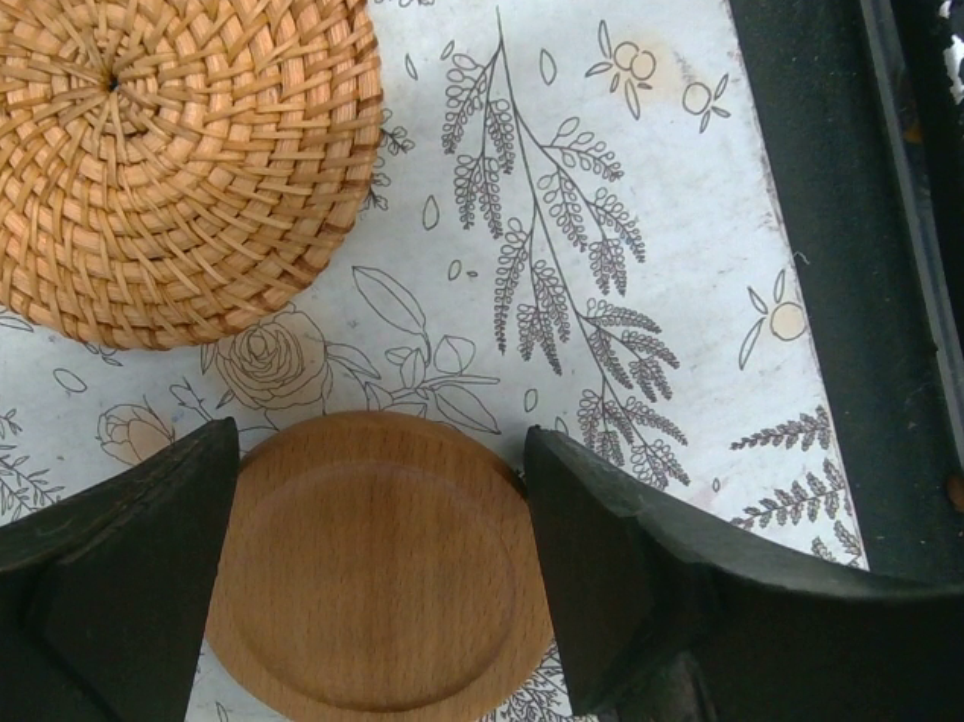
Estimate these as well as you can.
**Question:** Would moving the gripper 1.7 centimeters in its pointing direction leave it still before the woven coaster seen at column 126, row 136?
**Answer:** yes

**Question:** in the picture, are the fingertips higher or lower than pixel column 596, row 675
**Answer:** Higher.

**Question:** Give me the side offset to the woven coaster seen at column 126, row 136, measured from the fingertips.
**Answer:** 5.3 centimeters left.

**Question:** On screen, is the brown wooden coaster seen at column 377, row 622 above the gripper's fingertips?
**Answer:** No.

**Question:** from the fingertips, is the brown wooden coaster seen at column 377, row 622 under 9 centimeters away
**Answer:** yes

